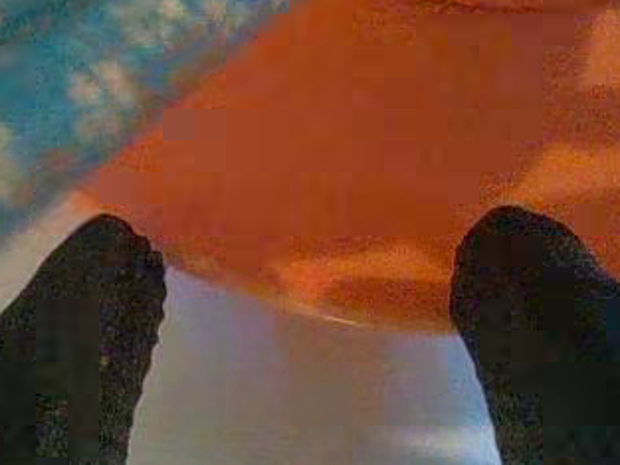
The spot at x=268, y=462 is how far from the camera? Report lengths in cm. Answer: 11.2 cm
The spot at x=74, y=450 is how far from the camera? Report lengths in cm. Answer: 6.9 cm
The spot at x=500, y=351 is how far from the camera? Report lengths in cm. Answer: 9.1 cm
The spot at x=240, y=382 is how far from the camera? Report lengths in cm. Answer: 11.2 cm
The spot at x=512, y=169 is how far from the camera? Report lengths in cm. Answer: 12.3 cm
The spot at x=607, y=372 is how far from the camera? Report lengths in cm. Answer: 7.3 cm
